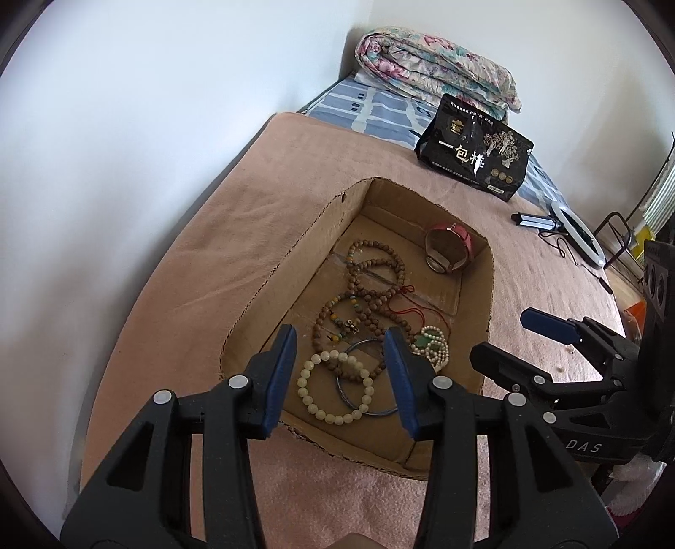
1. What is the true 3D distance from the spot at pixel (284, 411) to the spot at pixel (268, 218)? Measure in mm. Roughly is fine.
212
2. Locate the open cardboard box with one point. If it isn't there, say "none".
(295, 262)
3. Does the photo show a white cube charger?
nope
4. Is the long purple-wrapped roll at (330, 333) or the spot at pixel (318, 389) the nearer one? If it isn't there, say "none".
none
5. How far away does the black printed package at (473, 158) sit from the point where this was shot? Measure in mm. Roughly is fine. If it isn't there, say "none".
426
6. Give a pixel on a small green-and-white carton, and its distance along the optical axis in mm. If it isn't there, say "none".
none
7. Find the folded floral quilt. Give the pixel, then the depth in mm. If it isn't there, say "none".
(434, 80), 806 mm
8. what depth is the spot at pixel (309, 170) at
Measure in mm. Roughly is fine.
372
